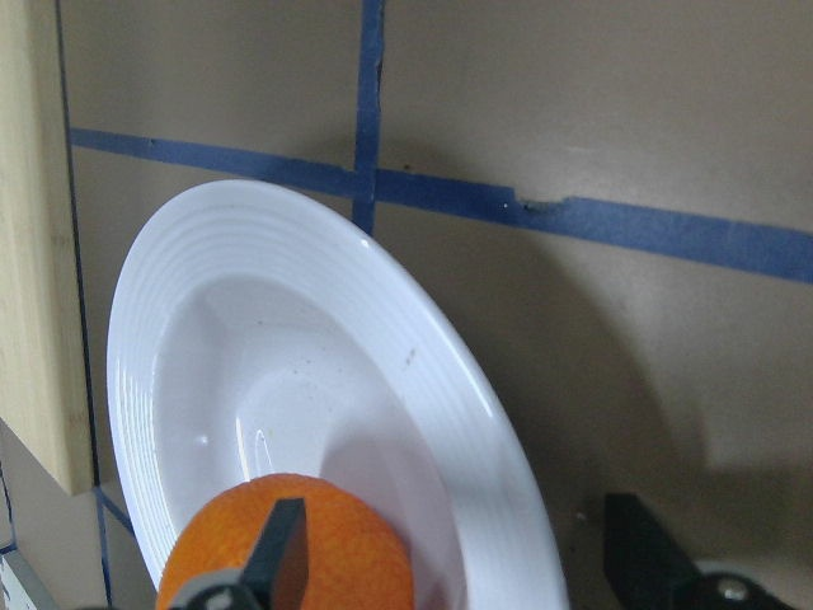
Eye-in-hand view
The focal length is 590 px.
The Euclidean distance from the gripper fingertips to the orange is 0.030 m.
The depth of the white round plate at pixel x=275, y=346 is 0.209 m.
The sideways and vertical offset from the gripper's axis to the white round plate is 0.060 m left and 0.039 m up.
